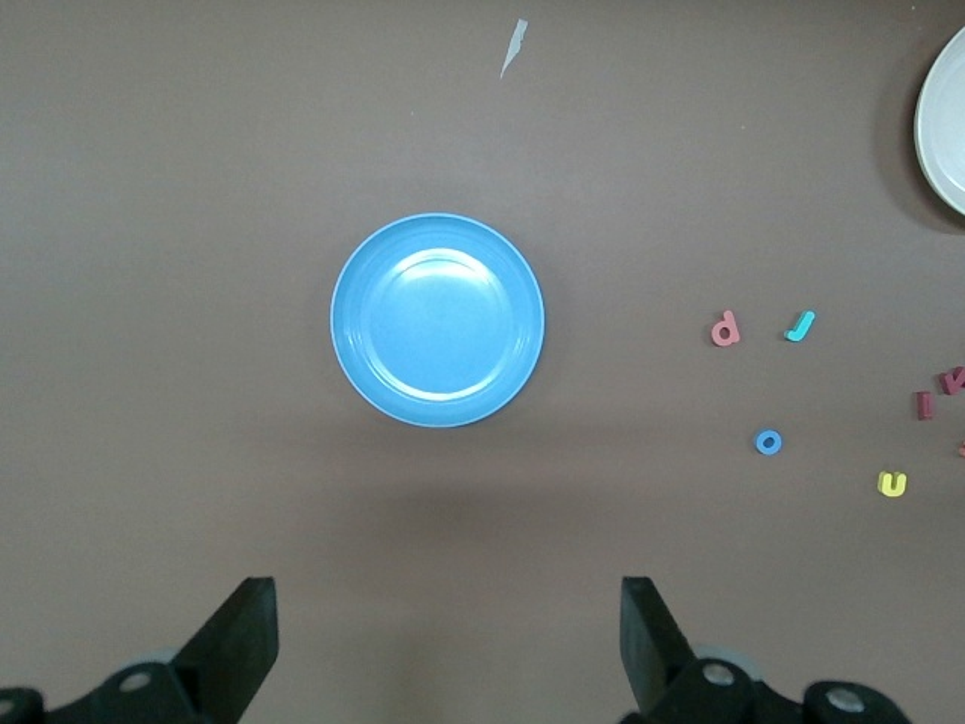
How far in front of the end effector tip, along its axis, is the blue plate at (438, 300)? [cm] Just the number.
39.8
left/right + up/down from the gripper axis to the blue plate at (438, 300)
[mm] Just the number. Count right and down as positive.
(-37, -92)
